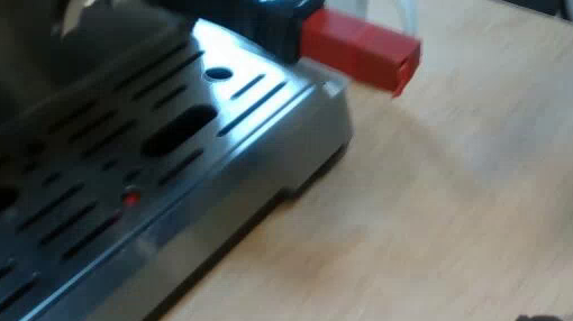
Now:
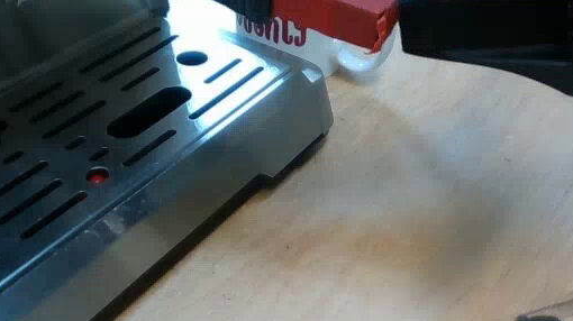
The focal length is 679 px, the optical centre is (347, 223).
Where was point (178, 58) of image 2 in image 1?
[204, 75]
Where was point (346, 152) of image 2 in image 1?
[366, 161]
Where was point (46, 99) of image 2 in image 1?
[81, 118]
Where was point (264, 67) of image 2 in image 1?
[287, 82]
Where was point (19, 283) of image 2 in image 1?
[62, 303]
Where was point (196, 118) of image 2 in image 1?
[222, 136]
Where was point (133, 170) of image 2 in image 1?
[164, 189]
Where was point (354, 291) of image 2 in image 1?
[372, 302]
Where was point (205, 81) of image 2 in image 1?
[230, 97]
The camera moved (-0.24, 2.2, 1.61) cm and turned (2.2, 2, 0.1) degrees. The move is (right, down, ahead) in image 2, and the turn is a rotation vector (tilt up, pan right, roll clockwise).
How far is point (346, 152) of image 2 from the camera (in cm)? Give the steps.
In image 1: (366, 161)
Lens distortion: small
With the camera's turn undone = (366, 161) rotated by (-2.2, -2, -0.1) degrees = (342, 187)
Shift in y = 187 − 152 = 35 px
Pixels from centre = 187 − 223 = -36 px
Depth = (focal length × move down − pixels from centre × move ahead) / shift = (679 × 2.2 − (-36) × 1.61) / 35 = (1493.8 − (-57.96)) / 35 = 1551.76 / 35 = 44.3 cm
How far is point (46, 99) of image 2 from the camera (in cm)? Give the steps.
In image 1: (81, 118)
Lens distortion: small
With the camera's turn undone = (81, 118) rotated by (-2.2, -2, -0.1) degrees = (55, 144)
Shift in y = 144 − 99 = 45 px
Pixels from centre = 144 − 223 = -79 px
Depth = (focal length × move down − pixels from centre × move ahead) / shift = (679 × 2.2 − (-79) × 1.61) / 45 = (1493.8 − (-127.19)) / 45 = 1620.99 / 45 = 36.0 cm
